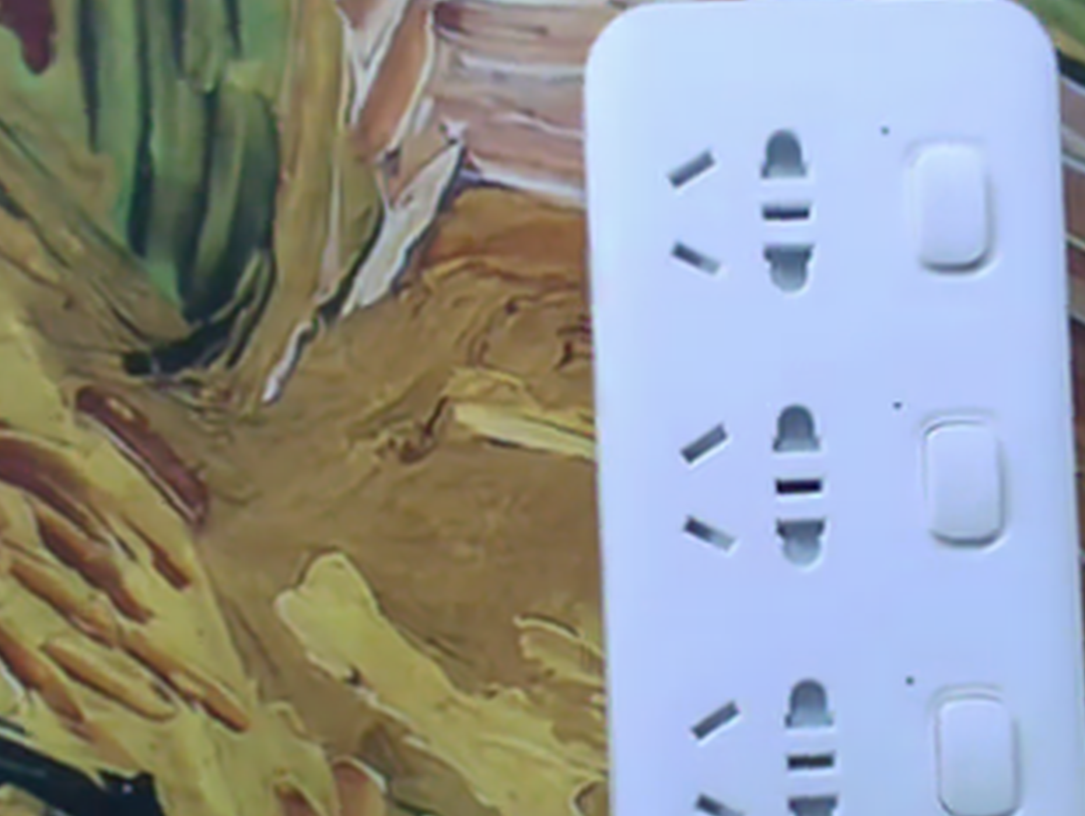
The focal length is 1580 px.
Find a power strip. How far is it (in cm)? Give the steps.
Location: (820, 145)
Opposite edges: (602, 515), (1071, 493)
Size in pixels = √((1071 - 602)² + (515 - 493)²) = 470 px
True size ≈ 7.1 cm
Distance = focal length × true size / size in pixels = 1580 × 7.1 / 470 = 23.9 cm
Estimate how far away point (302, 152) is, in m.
0.26
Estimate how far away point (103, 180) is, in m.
0.26
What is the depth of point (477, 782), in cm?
26.2
